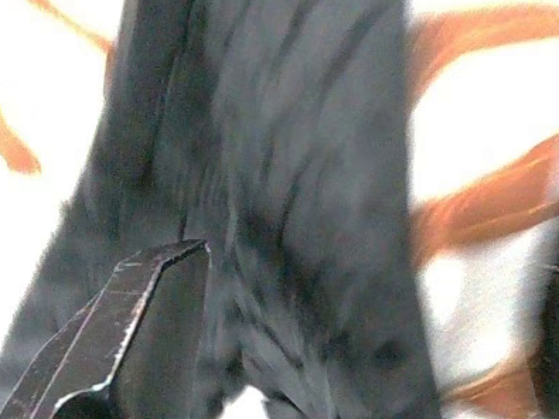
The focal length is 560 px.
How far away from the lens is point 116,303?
0.238 ft

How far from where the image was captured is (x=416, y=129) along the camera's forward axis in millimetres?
77

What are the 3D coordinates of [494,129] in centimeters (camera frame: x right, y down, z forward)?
(2.9, -1.1, 7.4)

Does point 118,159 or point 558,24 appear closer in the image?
point 558,24

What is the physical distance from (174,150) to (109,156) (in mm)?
13

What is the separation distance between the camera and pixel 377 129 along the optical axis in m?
0.079

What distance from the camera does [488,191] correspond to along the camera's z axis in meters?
0.076

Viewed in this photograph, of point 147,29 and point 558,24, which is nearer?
point 558,24

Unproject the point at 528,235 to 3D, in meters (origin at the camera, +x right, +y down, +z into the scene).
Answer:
(0.036, 0.004, 0.078)

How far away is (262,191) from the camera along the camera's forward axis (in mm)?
100

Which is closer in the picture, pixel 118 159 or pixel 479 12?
pixel 479 12

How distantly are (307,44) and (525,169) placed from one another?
37 millimetres

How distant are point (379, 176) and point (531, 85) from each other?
2.3 centimetres

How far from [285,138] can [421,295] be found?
0.033 metres

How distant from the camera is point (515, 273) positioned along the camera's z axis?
0.080 meters

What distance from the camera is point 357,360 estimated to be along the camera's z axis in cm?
8.8

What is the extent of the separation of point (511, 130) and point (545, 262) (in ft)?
0.070

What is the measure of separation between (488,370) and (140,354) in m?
0.051

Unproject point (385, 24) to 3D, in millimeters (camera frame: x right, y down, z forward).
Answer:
(15, -25, 77)

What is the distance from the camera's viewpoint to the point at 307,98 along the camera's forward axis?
0.282 ft

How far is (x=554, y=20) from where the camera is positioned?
72 mm
